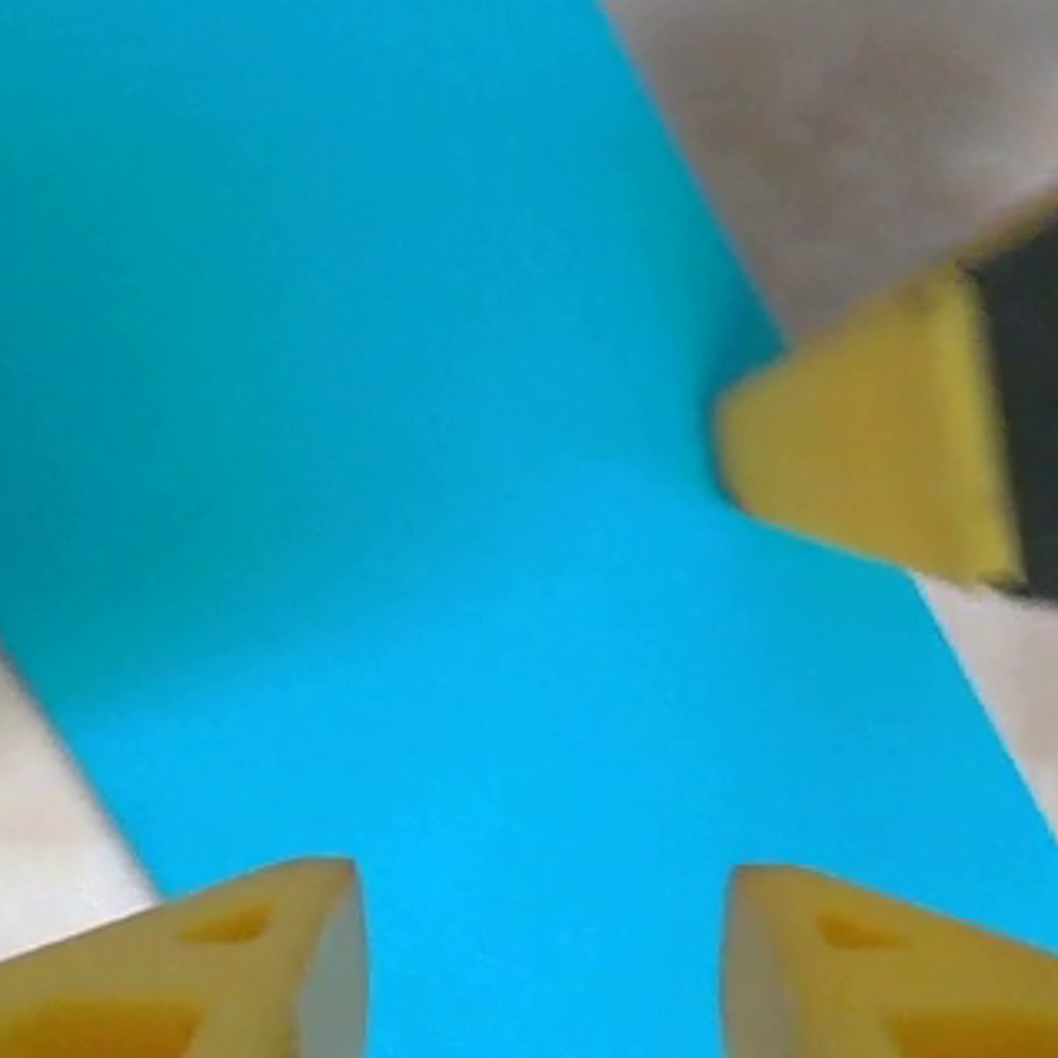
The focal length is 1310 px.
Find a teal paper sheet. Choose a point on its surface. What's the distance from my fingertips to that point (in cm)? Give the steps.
Where the fingertips would meet: pixel (545, 928), depth: about 9.4 cm
Teal paper sheet: pixel (204, 174), depth: about 15.0 cm
Ahead = object depth - fingertip depth = 15.0 - 9.4 = 5.6 cm
Right of the fingertips: about -3.9 cm
Down from the fingertips: about -6.6 cm
Distance = sqrt(ahead^2 + right^2 + down^2) = sqrt(5.6^2 + (-3.9)^2 + (-6.6)^2) = 9.5 cm
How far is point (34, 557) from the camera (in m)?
0.142
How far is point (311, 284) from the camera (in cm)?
15.5
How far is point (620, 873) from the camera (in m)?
0.165
